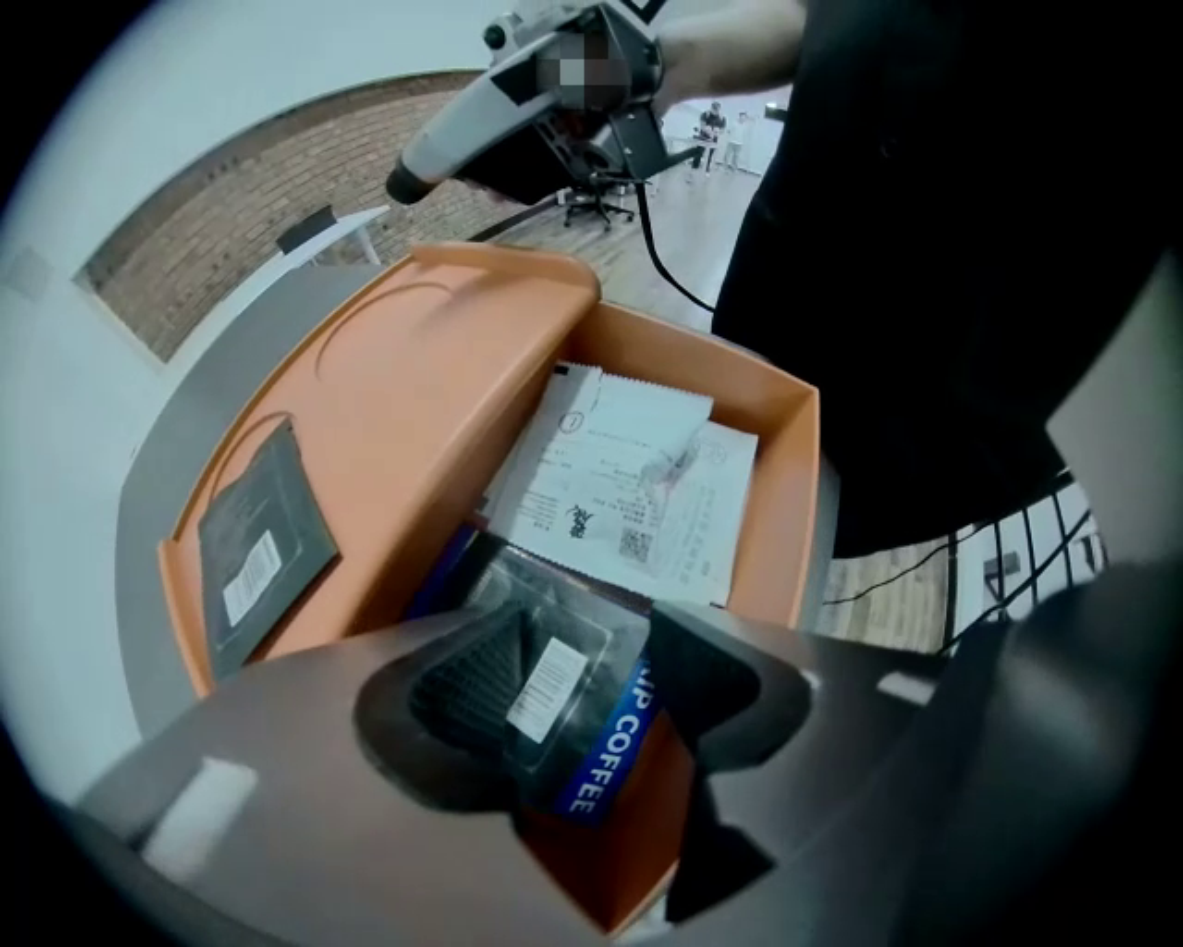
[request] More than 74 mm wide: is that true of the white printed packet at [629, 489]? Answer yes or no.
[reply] Yes
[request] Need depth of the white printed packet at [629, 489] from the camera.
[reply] 11.1 cm
